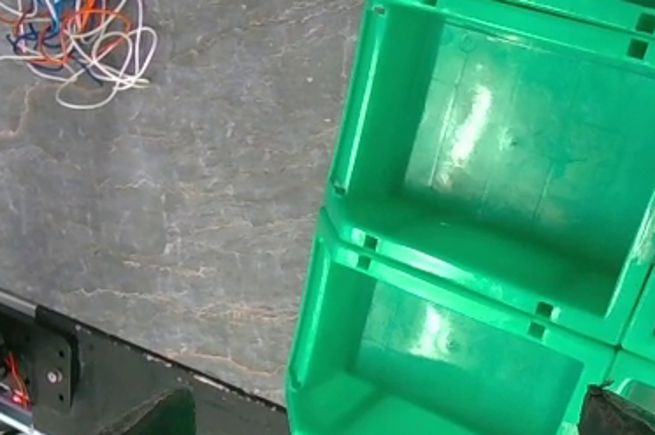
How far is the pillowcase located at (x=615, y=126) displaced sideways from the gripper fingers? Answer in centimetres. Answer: This photo doesn't show any pillowcase.
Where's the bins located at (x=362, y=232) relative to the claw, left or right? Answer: Hmm, left.
